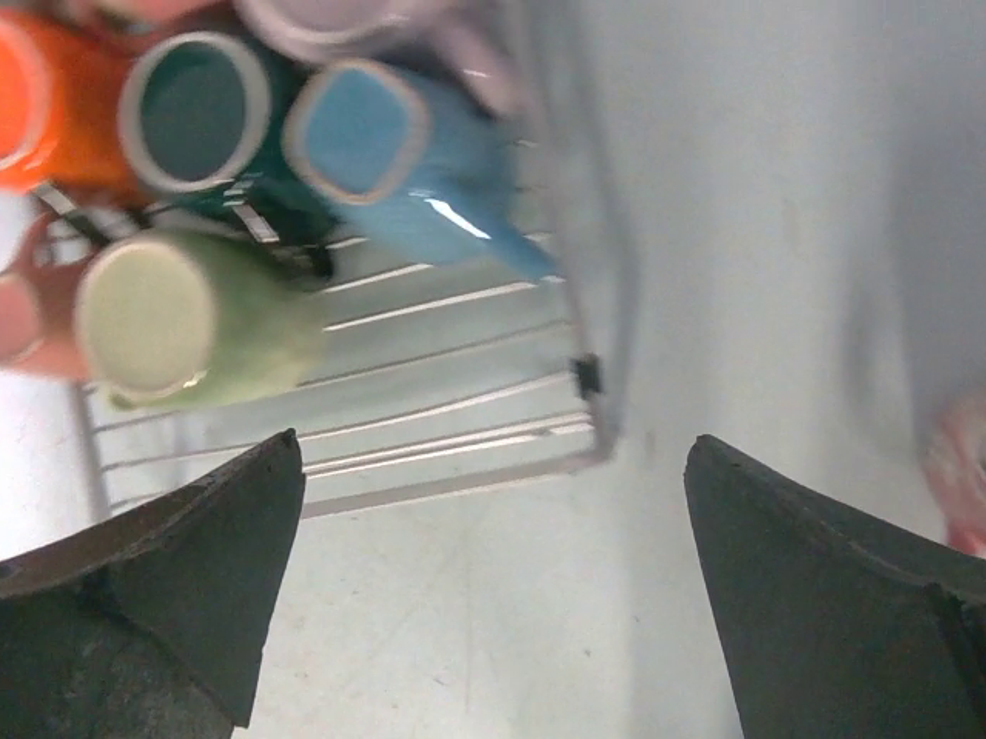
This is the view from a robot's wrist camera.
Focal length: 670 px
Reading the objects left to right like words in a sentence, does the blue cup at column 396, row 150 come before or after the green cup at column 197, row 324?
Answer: after
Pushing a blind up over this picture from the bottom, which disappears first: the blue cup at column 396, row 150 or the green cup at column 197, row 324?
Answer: the green cup
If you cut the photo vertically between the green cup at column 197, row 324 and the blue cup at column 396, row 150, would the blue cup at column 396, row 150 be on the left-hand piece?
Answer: no
